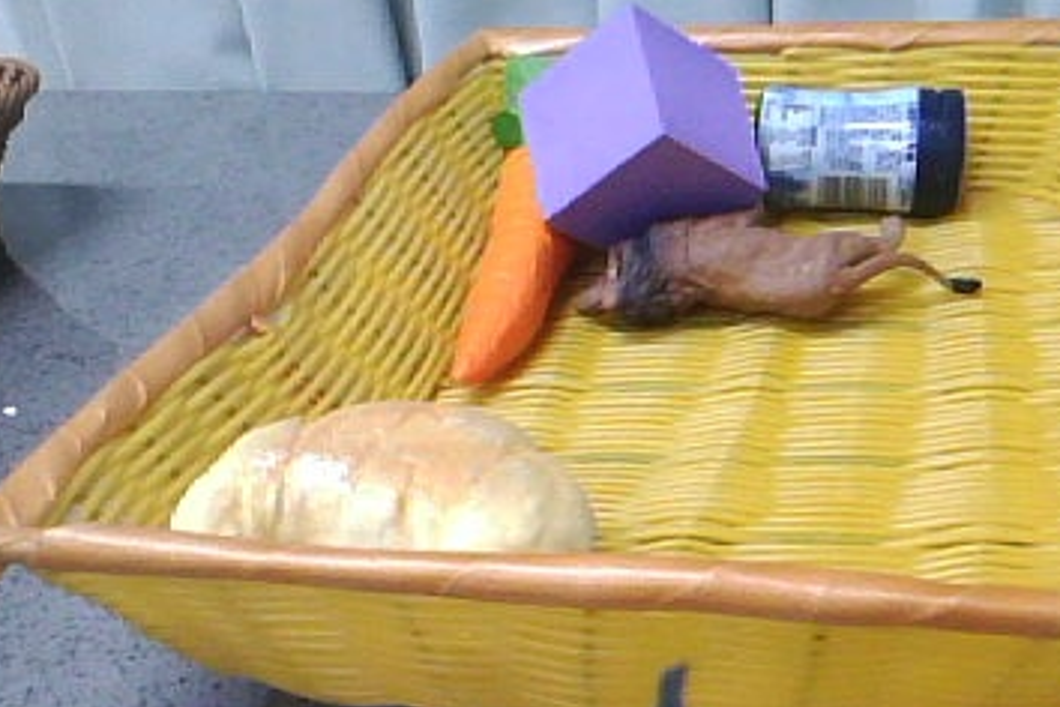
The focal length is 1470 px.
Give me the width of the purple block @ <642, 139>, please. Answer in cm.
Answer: about 7.9cm
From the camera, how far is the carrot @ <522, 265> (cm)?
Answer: about 50.5cm
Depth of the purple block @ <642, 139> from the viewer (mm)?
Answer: about 489mm
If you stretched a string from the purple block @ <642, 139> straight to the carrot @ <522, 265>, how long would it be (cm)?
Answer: about 5.9cm
